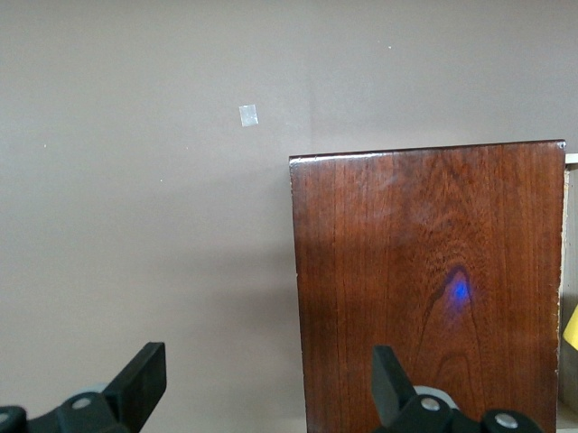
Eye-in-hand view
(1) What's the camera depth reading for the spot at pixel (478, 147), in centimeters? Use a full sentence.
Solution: From the viewpoint of this photo, the spot at pixel (478, 147) is 31.9 cm away.
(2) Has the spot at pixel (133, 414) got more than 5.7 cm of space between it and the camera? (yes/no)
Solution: yes
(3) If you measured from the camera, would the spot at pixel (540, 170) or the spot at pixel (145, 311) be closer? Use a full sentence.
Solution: Between the spot at pixel (145, 311) and the spot at pixel (540, 170), the nearer to the camera turns out to be the spot at pixel (540, 170).
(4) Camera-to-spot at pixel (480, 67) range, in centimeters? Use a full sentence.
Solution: The distance between the lens and the spot at pixel (480, 67) is 50.7 cm.
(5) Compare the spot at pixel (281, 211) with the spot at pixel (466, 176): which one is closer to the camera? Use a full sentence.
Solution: From the camera's viewpoint, the closer of the spot at pixel (281, 211) and the spot at pixel (466, 176) is the spot at pixel (466, 176).
